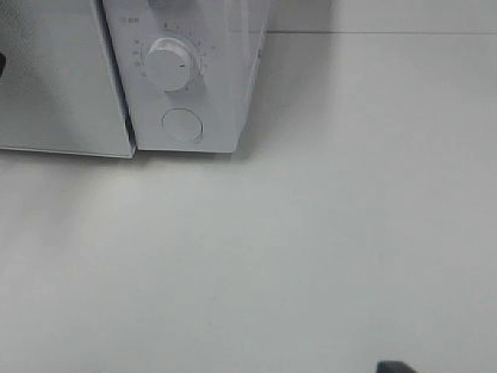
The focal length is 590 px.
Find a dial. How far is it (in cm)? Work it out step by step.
Position in the image: (169, 57)
Opposite edges: (166, 38), (176, 89)
Apparent span = √((176 - 166)² + (89 - 38)²) = 52 px
Actual span ≈ 3.8 cm
Depth = focal length · actual span / apparent span = 590 · 3.8 / 52 = 43.1 cm
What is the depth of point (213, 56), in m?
0.464
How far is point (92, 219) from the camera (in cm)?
51.1
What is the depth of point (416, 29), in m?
0.696
